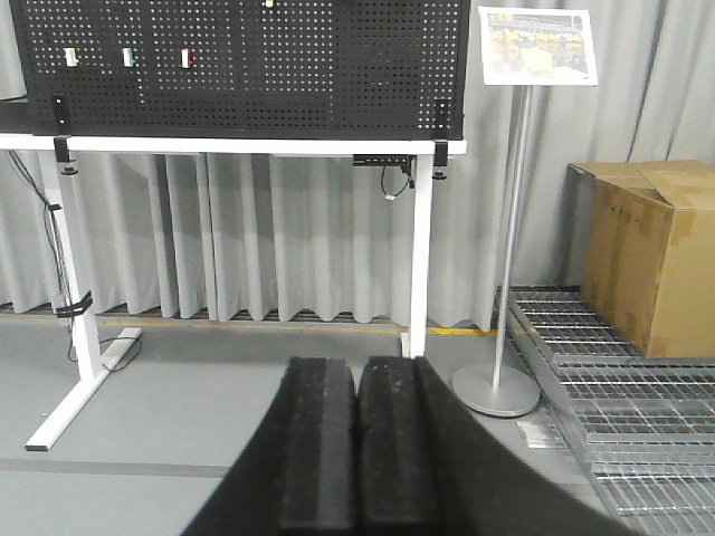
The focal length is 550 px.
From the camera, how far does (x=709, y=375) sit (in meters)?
1.562

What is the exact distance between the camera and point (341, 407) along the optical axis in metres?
0.096

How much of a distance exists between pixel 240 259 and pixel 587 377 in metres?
1.273

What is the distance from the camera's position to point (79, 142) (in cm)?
126.1

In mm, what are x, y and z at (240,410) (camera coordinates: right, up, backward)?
(-345, -486, -1643)

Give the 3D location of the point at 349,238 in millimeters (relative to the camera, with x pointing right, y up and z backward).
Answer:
(-29, 34, -2094)

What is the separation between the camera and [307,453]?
8.2 cm

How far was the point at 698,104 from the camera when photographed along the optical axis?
1.967 metres

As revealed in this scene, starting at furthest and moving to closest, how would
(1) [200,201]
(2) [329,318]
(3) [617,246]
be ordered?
(2) [329,318] → (1) [200,201] → (3) [617,246]

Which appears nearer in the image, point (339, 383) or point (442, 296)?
point (339, 383)

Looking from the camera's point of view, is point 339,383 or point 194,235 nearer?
point 339,383

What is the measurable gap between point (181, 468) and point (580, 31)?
1.521 meters

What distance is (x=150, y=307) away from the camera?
2.229m

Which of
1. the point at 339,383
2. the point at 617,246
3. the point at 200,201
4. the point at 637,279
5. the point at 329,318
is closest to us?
the point at 339,383

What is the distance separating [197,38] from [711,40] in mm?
1712

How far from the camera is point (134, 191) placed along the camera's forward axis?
2054 millimetres

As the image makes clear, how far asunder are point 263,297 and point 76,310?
68.6cm

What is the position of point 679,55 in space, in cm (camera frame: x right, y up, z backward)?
(111.7, 66.5, -192.3)

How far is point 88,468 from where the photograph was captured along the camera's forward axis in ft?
4.625

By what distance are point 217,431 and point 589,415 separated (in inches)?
39.57

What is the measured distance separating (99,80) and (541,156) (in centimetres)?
149.2

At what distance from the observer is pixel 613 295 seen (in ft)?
5.639

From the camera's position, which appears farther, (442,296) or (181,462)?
(442,296)
